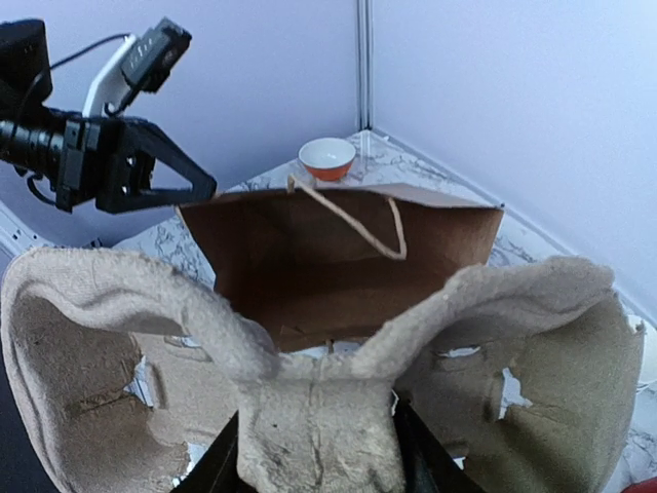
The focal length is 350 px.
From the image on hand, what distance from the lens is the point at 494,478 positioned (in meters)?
0.099

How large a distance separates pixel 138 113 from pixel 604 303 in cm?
70.6

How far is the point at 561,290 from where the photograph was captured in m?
0.071

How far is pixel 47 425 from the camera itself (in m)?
0.082

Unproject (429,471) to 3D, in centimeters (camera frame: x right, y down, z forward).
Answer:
(2.3, 4.7, 6.0)

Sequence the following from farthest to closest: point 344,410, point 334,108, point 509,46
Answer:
1. point 334,108
2. point 509,46
3. point 344,410

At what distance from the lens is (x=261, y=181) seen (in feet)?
2.512

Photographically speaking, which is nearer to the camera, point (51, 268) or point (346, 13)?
point (51, 268)

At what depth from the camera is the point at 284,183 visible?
75.1cm

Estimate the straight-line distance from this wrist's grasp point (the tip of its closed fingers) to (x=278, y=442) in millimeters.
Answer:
34

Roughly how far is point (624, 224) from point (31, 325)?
0.705 metres

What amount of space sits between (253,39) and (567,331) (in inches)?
28.84

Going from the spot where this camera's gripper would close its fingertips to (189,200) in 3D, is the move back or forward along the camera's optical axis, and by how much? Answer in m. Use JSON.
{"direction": "forward", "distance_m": 0.147}

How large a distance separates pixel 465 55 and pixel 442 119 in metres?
0.162

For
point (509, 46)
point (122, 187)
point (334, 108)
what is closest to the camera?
point (122, 187)

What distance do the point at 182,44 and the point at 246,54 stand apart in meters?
0.501

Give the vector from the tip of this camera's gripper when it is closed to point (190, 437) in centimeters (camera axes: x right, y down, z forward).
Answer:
(-4.9, 2.0, 1.9)

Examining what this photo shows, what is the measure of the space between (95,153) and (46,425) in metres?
0.176

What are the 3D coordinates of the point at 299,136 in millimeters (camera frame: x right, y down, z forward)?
(-51, -265, 847)

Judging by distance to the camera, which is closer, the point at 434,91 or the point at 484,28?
the point at 484,28

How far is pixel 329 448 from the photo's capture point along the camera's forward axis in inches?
2.47

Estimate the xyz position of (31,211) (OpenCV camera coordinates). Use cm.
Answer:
(-57.8, -6.5, 54.5)

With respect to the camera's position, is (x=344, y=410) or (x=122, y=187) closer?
(x=344, y=410)

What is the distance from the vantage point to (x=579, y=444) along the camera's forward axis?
79mm

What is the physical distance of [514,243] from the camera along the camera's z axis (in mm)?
577

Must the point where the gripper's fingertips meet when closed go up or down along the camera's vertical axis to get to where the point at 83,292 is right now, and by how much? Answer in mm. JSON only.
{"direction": "up", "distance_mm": 40}

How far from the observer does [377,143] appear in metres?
0.838
